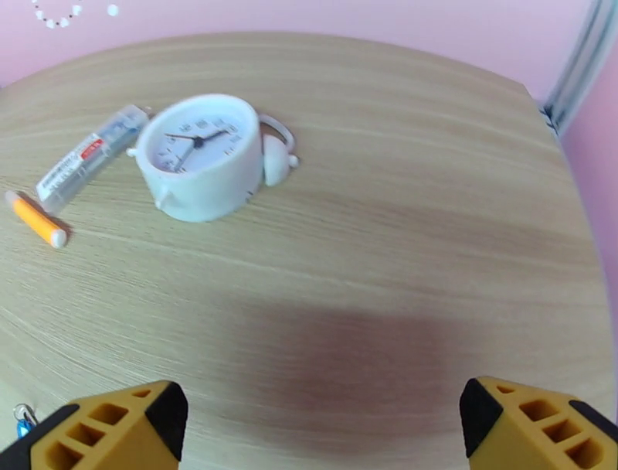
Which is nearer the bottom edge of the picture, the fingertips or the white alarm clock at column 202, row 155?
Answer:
the fingertips
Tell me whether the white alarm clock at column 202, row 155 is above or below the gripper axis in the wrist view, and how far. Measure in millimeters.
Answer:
up: 46
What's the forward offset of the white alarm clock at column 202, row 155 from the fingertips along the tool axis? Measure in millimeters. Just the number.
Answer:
141
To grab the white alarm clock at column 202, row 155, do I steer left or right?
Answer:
left
